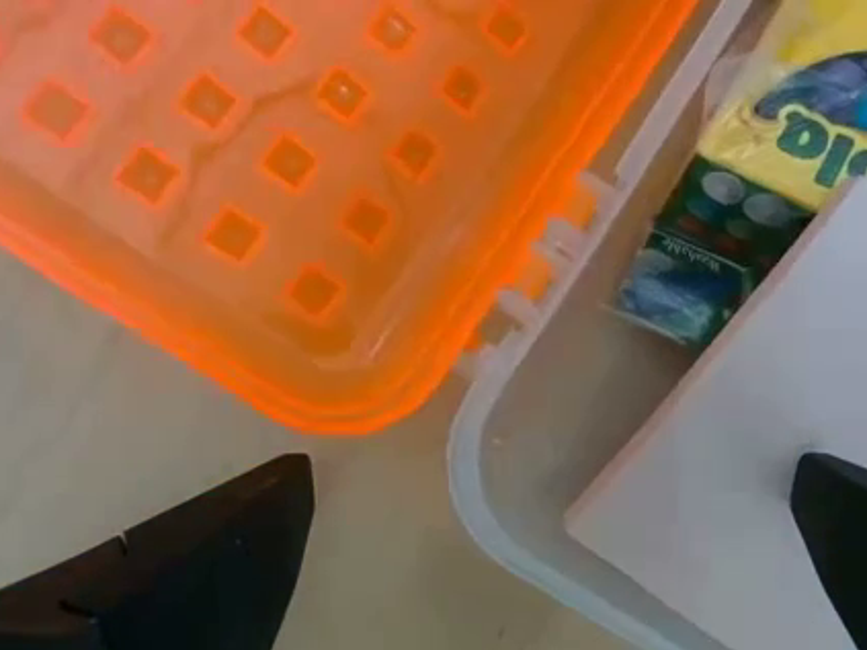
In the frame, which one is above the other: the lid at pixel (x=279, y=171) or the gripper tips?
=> The lid at pixel (x=279, y=171) appears above the gripper tips in the frame.
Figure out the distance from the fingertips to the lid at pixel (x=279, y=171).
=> It's 8.0 cm.
